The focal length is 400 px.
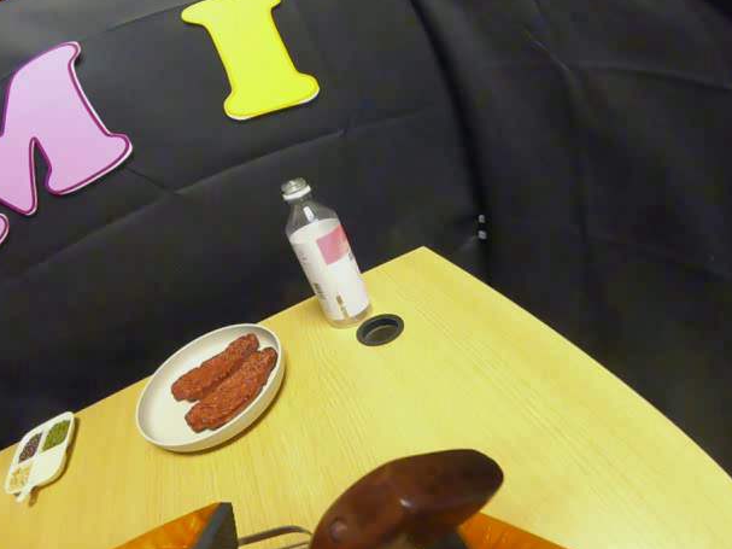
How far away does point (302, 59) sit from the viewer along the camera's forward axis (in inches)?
22.46

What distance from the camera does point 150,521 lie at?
0.843 ft

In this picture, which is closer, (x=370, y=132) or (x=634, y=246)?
(x=634, y=246)

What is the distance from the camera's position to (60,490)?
1.013ft

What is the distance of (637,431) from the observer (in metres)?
0.226

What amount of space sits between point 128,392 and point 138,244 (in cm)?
26.6

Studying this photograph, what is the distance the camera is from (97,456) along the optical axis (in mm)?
361

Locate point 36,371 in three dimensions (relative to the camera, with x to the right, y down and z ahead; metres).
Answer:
(-0.588, 0.166, 0.488)

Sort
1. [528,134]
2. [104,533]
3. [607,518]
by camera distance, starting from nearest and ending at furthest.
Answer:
1. [607,518]
2. [104,533]
3. [528,134]

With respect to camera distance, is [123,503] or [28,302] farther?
[28,302]

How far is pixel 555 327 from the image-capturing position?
779mm

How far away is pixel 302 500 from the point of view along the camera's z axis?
25.9 cm

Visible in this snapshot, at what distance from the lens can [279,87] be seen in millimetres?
570

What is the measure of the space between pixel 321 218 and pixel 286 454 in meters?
0.275

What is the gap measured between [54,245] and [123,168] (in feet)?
0.580

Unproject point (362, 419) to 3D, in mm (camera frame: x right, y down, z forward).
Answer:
(-1, 147, 326)

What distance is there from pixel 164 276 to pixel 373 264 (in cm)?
38.9

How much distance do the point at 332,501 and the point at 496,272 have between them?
749 mm

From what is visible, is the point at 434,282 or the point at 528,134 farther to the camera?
the point at 528,134

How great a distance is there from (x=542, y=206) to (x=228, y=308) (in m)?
0.623

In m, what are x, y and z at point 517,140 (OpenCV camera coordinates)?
(0.290, -0.298, 0.660)

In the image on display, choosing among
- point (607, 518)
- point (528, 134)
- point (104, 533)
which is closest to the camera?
point (607, 518)

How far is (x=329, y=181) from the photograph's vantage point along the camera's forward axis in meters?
0.667
